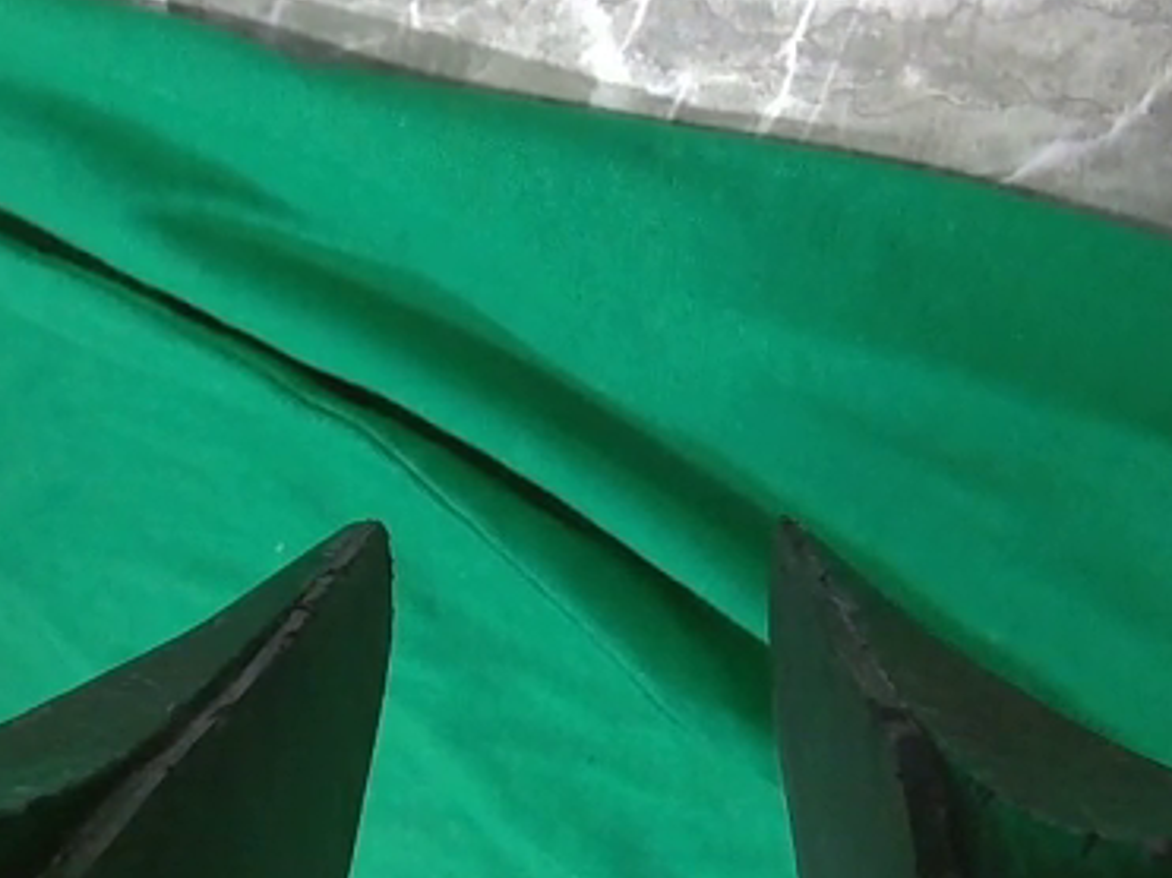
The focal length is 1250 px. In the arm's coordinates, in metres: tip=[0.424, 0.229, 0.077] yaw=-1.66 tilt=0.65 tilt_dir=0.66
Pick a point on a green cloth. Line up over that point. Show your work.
Green cloth: at (20, 307)
Going straight down, the gripper lands at: (759, 384)
Gap right in the picture ≈ -0.165 m
Gap up in the picture ≈ -0.011 m (measured parallel to the ground, though from here the point appears above the landing spot)
Picture right, in the arm's axes = (cos(yaw), sin(yaw)) = (cos(-1.66), sin(-1.66)) = (-0.089, -0.996)
Picture up, in the arm's axes = (-sin(yaw), cos(yaw)) = (0.996, -0.089)
Move = gap right * picture right + gap up * picture up = -0.165 * (-0.089, -0.996) + (-0.011) * (0.996, -0.089) = (0.004, 0.165) m
New position = tip + move = (0.424, 0.229) + (0.004, 0.165) = (0.428, 0.394) m
Length of the move = sqrt(0.004^2 + 0.165^2) = 0.165 m
Already lined up (within 0.02 m)? 0.165 >= 0.02, so no
